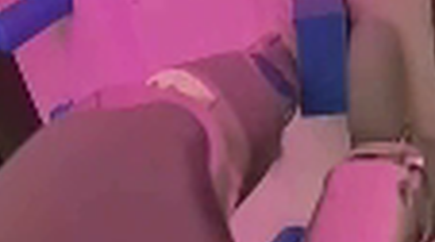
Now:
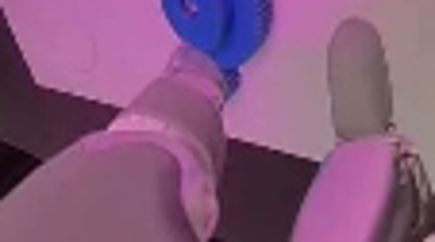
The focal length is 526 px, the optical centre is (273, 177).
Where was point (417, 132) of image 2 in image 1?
out of view
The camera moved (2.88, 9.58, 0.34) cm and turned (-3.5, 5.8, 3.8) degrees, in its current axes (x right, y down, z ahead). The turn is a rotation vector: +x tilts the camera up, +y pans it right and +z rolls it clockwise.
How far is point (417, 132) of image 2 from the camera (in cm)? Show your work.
Same point in image 1: out of view, so can't triangulate
Depth ≈ 20.9 cm
